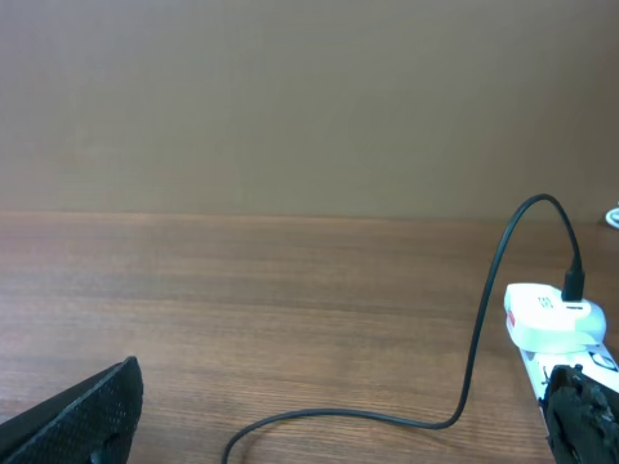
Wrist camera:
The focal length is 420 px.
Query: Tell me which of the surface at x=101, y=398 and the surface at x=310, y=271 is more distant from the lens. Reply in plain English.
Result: Comparing how far the surface at x=101, y=398 and the surface at x=310, y=271 are from the camera, the farther is the surface at x=310, y=271.
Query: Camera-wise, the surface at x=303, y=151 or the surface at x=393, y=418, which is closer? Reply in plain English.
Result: In the comparison between the surface at x=303, y=151 and the surface at x=393, y=418, the closer to the camera is the surface at x=393, y=418.
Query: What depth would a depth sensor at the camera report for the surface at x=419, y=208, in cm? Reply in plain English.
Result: The depth of the surface at x=419, y=208 is 62.2 centimeters.
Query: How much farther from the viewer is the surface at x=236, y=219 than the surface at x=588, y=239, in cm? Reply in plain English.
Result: The depth offset of the surface at x=236, y=219 relative to the surface at x=588, y=239 is 12.4 centimeters.
